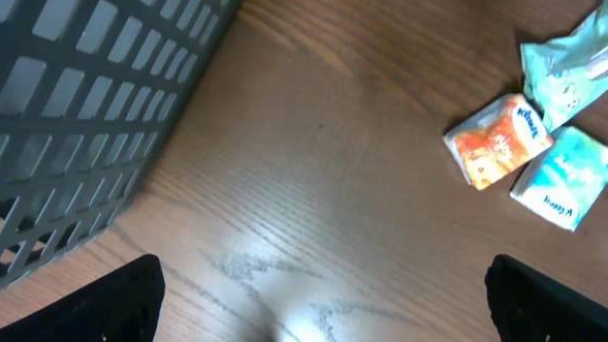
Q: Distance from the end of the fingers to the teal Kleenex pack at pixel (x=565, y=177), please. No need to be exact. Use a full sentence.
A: Distance from the claw tips to the teal Kleenex pack at pixel (x=565, y=177) is estimated at 27cm.
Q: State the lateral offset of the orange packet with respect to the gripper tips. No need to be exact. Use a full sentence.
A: I need to move sideways to line up with the orange packet, and the move is 15cm right.
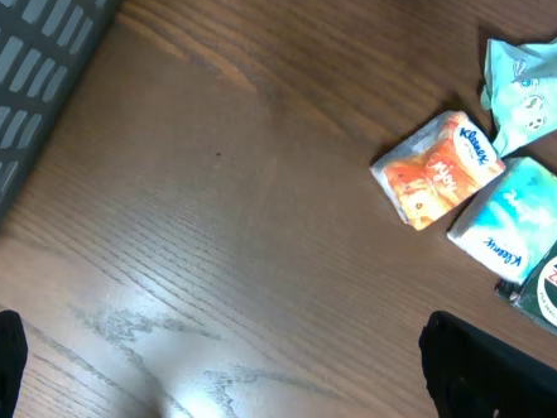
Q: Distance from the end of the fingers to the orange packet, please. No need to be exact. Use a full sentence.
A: Distance from the claw tips to the orange packet is estimated at 24cm.
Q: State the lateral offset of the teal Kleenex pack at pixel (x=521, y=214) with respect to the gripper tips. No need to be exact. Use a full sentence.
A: I need to move sideways to line up with the teal Kleenex pack at pixel (x=521, y=214), and the move is 20cm right.
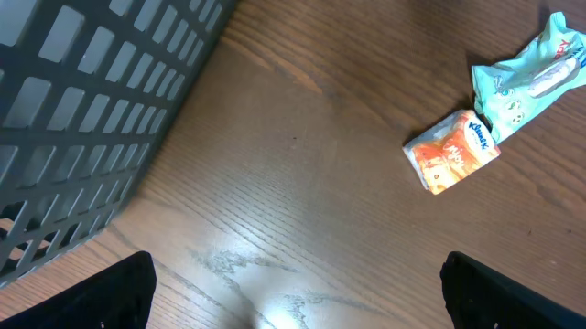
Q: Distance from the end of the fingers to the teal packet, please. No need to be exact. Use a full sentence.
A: Distance from the claw tips to the teal packet is estimated at 29cm.
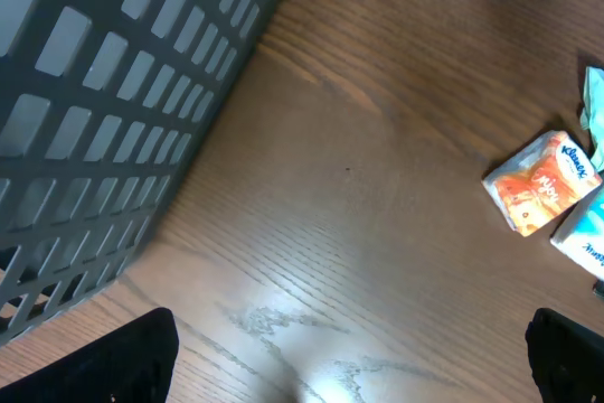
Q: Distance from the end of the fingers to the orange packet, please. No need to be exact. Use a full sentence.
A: Distance from the claw tips to the orange packet is estimated at 24cm.
